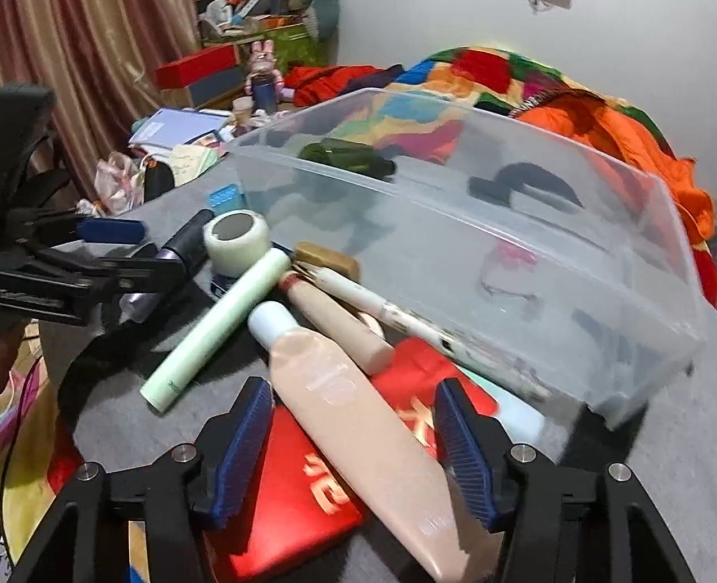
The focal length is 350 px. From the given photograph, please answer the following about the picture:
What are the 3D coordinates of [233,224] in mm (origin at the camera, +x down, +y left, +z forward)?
(-39, 72, 190)

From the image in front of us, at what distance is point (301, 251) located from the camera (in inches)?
7.40

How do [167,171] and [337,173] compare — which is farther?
[167,171]

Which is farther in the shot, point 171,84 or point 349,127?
point 171,84

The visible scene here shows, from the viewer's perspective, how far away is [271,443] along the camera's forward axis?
110mm

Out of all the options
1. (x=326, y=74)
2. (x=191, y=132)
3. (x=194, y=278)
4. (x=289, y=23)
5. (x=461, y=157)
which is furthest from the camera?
(x=289, y=23)

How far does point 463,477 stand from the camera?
79 millimetres

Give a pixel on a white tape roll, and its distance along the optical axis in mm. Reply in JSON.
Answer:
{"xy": [236, 240], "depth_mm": 177}

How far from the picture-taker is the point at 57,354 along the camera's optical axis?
0.510ft

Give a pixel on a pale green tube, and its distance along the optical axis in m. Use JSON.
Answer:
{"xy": [216, 325], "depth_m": 0.155}

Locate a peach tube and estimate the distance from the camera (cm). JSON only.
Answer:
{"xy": [357, 432], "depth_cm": 10.8}

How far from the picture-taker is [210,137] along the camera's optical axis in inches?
30.16

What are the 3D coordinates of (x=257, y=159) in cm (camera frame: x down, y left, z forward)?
(-7.1, 5.4, 17.2)

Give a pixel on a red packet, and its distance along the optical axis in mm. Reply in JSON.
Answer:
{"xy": [289, 511], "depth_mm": 90}

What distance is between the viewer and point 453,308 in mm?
160

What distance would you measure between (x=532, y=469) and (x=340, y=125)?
0.859ft

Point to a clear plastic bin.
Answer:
[638,286]

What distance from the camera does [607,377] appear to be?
0.404 feet

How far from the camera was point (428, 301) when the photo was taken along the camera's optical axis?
6.59 inches

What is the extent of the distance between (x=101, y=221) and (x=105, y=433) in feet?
0.486

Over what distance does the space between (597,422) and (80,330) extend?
0.302m

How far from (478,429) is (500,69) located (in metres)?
0.874
